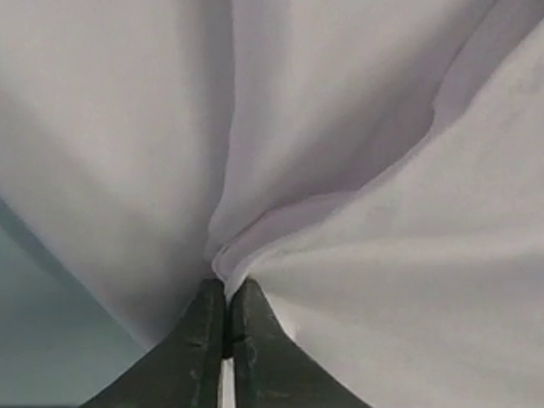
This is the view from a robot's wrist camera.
What's the camera's distance to the white cloth at pixel (449, 143)? Reply in plain English.
Around 16.1 centimetres.
What's the camera's distance to the point at (332, 164)? Reply in plain English.
Around 15.0 centimetres.
What's the camera's distance to the point at (5, 400)? Reply in plain English.
Around 13.2 centimetres.
